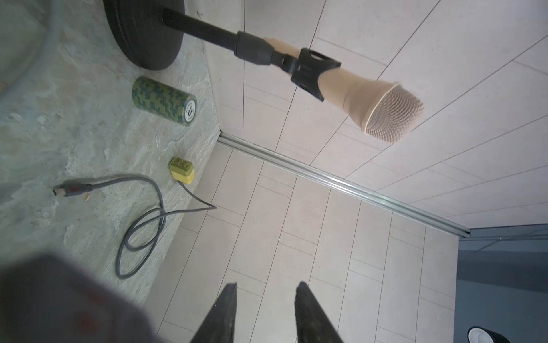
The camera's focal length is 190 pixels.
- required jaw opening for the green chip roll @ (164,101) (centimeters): 3.6
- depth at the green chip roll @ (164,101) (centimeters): 23.0
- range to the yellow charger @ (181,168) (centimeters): 36.8
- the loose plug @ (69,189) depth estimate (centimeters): 19.0
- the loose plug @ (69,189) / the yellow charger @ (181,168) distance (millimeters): 183
